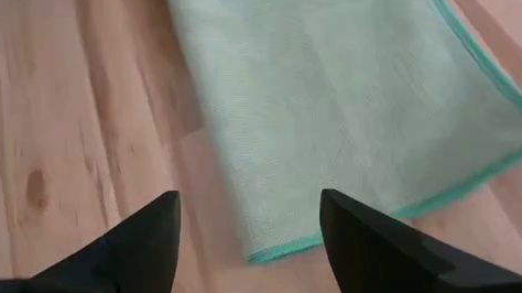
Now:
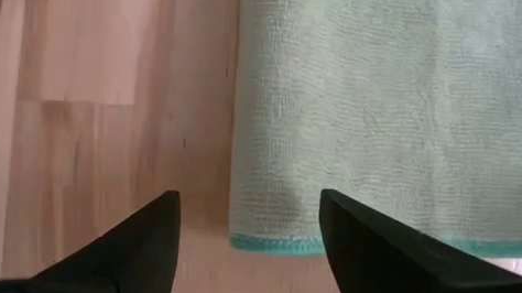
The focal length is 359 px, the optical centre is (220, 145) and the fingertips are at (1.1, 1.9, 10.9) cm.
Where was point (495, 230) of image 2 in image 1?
[423, 192]
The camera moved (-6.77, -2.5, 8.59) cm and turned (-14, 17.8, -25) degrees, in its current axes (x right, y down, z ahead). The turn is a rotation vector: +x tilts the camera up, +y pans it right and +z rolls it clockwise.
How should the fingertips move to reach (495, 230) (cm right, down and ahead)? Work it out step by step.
Match in image 1: (423, 192)
Lens distortion: small
Without the rotation = (423, 192) rotated by (14, -17.8, 25) degrees = (279, 155)
Disparity in x = 279 - 495 = -216 px
Pixels from centre = 279 - 220 = 59 px
Depth = (focal length · move right - pixels from centre · move ahead) / disparity = (359 · (-6.77) - 59 · 8.59) / (-216) = (-2430.43 - 506.81) / (-216) = -2937.24 / (-216) = 13.6 cm
Right of the camera = (x - centre x) · depth / focal length = (495 - 220) · 13.6 / 359 = 10.4 cm
Down from the camera = (y - centre y) · depth / focal length = (230 - 145) · 13.6 / 359 = 3.2 cm
Offset = (right, down, depth) - fingertips = (10.4, 3.2, 13.6) - (1.1, 1.9, 10.9) = (9.3, 1.3, 2.7) cm
Between the fingers? no
